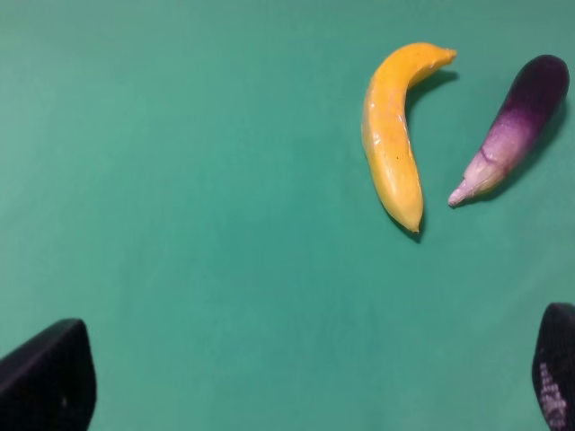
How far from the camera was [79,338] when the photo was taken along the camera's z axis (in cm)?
11.8

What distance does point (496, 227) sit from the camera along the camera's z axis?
0.410m

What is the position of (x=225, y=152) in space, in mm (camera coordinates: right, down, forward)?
(-51, -52, 423)

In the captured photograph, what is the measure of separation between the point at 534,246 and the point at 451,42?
0.217 m

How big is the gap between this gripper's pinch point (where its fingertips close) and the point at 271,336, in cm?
23.2

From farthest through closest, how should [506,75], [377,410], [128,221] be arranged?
[506,75] > [128,221] > [377,410]

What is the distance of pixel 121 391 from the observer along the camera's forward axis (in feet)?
1.065

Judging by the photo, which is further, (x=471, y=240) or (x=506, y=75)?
(x=506, y=75)

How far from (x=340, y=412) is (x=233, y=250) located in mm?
128

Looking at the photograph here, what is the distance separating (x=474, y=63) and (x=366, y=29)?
104 mm

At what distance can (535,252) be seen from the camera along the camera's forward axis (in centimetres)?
40.2

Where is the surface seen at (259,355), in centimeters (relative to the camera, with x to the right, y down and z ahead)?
(-2.1, 8.6, 34.4)

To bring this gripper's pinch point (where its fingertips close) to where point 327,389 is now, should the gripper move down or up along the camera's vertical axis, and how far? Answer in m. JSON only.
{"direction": "down", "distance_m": 0.075}

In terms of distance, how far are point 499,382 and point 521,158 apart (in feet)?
0.562

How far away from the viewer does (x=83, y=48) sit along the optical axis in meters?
0.466

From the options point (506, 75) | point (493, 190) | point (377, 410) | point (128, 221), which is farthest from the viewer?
point (506, 75)

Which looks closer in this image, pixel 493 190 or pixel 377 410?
pixel 377 410

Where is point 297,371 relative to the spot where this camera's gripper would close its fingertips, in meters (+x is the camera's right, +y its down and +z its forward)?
(0.000, 0.065, 0.217)

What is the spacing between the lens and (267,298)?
36.4cm

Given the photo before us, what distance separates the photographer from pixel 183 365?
1.102 ft

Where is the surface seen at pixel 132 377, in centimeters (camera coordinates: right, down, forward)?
(-9.6, 9.5, 33.0)

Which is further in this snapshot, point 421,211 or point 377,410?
point 421,211

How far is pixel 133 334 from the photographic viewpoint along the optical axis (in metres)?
0.343

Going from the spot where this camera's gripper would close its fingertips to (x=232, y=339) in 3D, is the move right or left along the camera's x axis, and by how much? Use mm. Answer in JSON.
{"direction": "left", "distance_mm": 41}

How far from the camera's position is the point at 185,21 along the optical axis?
19.51 inches

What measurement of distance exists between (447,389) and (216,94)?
11.25 inches

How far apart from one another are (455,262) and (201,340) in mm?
185
